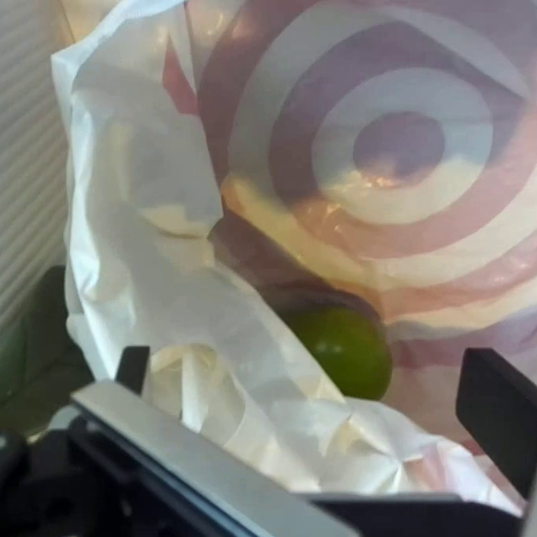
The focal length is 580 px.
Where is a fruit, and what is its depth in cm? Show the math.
Pixel: (340, 336)
Edge pixels: (319, 309), (385, 391)
Apparent size = √((385 - 319)² + (391 - 309)²) = 105 px
Physical size ≈ 6.2 cm
Depth = focal length × physical size / apparent size = 580 × 6.2 / 105 = 34.2 cm
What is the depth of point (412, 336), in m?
0.359
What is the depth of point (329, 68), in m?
0.279
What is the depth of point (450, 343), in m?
0.355
